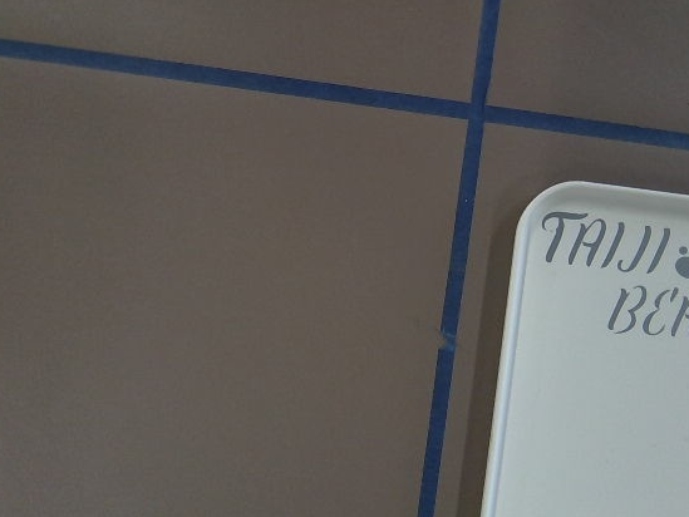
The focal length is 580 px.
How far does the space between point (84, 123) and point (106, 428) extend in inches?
6.92

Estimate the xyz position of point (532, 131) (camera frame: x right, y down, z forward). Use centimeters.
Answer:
(11.1, -7.5, 34.1)

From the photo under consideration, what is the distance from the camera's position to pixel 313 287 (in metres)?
0.342

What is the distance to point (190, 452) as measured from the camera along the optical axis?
344 mm

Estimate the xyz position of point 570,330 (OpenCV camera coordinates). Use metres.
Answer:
(0.134, 0.043, 0.343)

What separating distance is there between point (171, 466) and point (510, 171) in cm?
26.3

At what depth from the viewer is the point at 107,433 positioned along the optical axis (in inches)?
13.51

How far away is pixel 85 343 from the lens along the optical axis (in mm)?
341

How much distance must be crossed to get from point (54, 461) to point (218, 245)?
0.516ft

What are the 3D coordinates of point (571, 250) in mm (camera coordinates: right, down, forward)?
(135, -5, 341)

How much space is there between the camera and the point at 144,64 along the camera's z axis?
33.7cm

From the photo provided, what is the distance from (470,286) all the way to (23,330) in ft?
0.851

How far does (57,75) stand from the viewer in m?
0.337

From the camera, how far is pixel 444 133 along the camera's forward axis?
0.340m

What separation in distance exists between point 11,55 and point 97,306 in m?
0.150

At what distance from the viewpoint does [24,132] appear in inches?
13.28

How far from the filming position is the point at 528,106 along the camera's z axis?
34.0 cm

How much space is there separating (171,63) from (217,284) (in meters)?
0.129
